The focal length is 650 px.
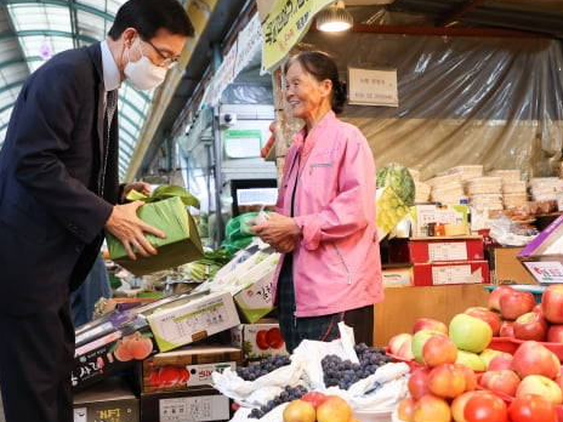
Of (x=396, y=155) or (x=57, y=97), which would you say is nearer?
(x=57, y=97)

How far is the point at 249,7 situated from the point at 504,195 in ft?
9.35

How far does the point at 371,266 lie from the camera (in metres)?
2.50

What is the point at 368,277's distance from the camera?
246 cm

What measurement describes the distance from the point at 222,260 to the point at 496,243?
1880 mm

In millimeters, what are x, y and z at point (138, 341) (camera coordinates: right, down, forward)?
(-632, 578, 2882)

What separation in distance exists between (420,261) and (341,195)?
1562 millimetres

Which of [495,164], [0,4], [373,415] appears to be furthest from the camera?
[0,4]

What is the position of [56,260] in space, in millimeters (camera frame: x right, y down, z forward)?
(-690, 151, 1992)

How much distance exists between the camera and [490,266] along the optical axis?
14.0ft

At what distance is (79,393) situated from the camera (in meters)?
2.93

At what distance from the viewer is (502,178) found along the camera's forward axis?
519cm

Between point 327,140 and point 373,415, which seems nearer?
point 373,415

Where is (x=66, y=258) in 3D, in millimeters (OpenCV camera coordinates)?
(-668, 149, 2017)

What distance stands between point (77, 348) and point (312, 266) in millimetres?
1169

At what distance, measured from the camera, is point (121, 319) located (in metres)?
3.14

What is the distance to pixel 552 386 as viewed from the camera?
1277 millimetres

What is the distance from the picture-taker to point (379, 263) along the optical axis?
8.50 feet

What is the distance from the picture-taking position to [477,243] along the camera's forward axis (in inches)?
158

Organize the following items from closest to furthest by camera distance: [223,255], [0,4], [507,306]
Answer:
[507,306] → [223,255] → [0,4]

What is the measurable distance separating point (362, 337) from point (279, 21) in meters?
2.24

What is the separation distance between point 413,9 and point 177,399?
375 cm

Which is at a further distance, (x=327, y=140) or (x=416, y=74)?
(x=416, y=74)
